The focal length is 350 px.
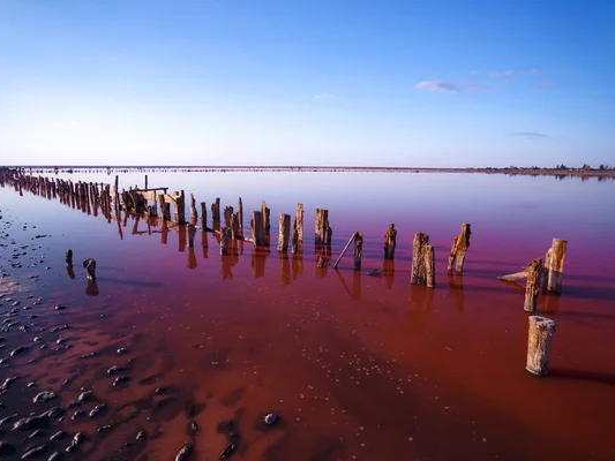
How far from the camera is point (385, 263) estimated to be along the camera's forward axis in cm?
1265

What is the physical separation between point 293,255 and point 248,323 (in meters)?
5.89

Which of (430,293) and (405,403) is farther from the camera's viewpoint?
(430,293)

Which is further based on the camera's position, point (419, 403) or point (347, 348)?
point (347, 348)

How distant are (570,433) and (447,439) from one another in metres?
1.74

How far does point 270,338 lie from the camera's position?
7.24 meters

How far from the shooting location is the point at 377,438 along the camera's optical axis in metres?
4.60

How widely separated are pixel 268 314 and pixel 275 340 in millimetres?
1359

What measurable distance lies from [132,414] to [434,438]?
4182 mm

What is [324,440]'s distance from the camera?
4.56 metres

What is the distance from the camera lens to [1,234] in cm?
1648

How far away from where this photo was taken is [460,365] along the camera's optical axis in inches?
245

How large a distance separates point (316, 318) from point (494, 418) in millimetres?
4172

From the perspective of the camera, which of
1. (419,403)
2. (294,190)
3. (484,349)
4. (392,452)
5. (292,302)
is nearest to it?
(392,452)

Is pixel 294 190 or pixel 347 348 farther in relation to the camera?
pixel 294 190

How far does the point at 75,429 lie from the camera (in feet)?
15.5

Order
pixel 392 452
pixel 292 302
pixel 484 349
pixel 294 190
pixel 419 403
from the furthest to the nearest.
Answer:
pixel 294 190 → pixel 292 302 → pixel 484 349 → pixel 419 403 → pixel 392 452

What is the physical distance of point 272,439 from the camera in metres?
4.57

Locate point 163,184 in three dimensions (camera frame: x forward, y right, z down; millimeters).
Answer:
(52321, -21345, -6724)

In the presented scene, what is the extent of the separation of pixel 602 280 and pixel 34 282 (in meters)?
16.9

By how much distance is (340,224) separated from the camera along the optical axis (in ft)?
68.2

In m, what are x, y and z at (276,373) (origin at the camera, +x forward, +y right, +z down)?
(6.02, -0.53, 2.48)

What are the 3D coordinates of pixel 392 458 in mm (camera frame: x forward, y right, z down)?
(4296, 1062, 2828)
